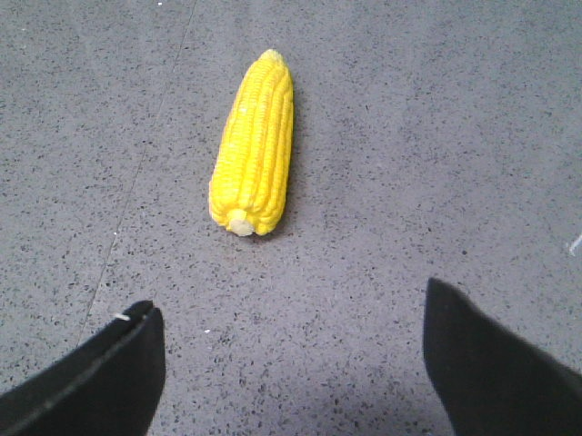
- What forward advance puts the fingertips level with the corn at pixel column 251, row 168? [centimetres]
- 17.7 centimetres
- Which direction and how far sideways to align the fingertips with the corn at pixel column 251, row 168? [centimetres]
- 2.8 centimetres left
